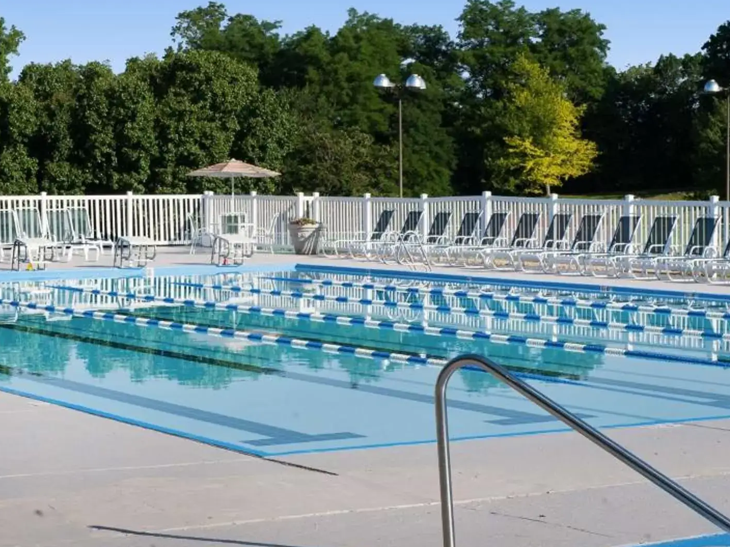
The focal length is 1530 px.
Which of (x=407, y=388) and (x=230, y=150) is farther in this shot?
(x=230, y=150)

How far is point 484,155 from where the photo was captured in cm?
6095

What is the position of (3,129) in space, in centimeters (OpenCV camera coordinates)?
(-1007, -400, 4245)

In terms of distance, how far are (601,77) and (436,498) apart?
61.1m

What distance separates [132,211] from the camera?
30.9 m

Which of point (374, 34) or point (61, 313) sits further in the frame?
point (374, 34)

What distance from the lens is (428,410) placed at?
10.3m

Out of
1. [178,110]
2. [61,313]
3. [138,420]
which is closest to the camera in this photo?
[138,420]

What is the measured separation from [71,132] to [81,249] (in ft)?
46.6

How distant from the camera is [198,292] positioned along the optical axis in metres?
20.7

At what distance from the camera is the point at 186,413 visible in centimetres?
1030

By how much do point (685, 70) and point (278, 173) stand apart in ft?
108

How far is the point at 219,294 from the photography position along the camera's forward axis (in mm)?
20462

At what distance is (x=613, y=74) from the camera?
2650 inches

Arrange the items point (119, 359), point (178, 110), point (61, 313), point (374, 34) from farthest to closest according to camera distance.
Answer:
point (374, 34)
point (178, 110)
point (61, 313)
point (119, 359)

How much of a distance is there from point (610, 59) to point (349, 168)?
25.6 metres

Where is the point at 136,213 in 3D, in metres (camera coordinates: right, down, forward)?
(-4.66, -1.23, 31.16)

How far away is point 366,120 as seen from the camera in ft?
187

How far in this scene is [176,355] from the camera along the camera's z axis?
1377 centimetres

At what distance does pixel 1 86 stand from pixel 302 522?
3917 centimetres

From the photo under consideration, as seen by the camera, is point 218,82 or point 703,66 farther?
point 703,66

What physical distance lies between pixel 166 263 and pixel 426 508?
65.0 feet

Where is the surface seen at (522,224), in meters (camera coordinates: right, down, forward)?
(2.45, -0.76, 24.04)
